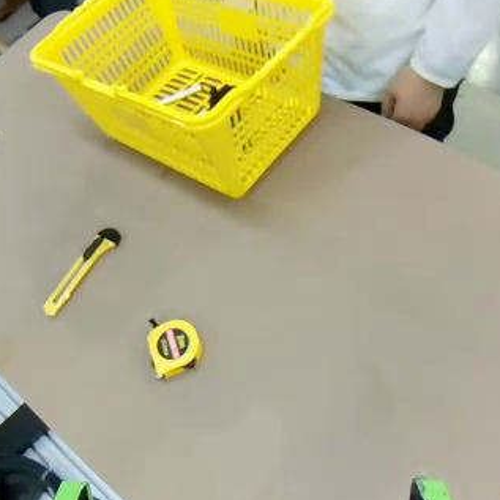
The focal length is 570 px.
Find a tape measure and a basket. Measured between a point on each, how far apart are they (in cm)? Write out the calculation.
Tape measure: pixel (174, 341), depth ≈ 64.7 cm
Basket: pixel (191, 62), depth ≈ 86.7 cm
Offset across the image ≈ 44.3 cm
Depth offset = 86.7 − 64.7 = 22.0 cm
Distance = √(offset across the image² + depth offset²) = √(44.3² + 22.0²) = 49.5 cm
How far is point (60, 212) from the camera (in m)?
0.804
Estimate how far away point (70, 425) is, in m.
0.654
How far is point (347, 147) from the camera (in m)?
0.740
